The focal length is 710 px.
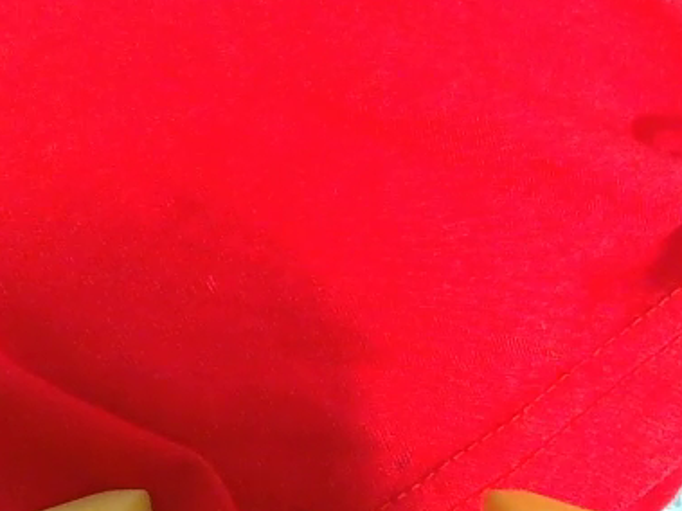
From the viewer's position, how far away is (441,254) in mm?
120

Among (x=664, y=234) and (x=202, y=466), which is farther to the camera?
(x=664, y=234)

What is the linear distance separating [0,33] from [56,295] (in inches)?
1.37

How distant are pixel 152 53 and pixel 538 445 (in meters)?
0.088

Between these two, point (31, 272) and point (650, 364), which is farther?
point (650, 364)

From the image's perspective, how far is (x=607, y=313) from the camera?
13.0 centimetres

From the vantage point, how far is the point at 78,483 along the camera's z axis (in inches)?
3.58

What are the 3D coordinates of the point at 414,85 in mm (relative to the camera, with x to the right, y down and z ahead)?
(12, -29, 121)

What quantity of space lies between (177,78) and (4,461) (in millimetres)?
57

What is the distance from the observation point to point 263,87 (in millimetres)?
109

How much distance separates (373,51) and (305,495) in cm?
7.2

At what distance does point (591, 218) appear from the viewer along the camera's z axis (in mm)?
132

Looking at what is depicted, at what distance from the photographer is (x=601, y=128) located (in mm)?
135

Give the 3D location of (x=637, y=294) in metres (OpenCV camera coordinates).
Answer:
(0.055, 0.007, 0.132)

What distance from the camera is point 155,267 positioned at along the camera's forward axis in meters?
0.098

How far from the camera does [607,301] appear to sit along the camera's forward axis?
131mm

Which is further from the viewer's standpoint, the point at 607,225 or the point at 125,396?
the point at 607,225

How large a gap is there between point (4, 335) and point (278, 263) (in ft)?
0.129

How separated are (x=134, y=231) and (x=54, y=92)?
0.069 feet

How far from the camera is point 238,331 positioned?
0.103m

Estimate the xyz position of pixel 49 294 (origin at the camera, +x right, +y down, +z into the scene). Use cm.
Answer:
(-3.8, 0.5, 9.1)
